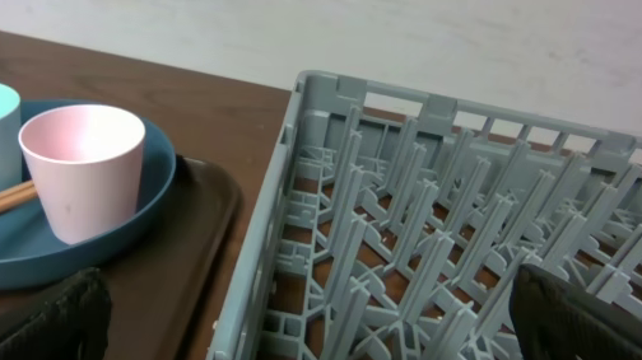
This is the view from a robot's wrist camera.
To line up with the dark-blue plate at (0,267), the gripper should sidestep left.
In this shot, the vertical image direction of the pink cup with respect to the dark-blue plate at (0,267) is up.
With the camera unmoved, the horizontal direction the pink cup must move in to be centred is right.
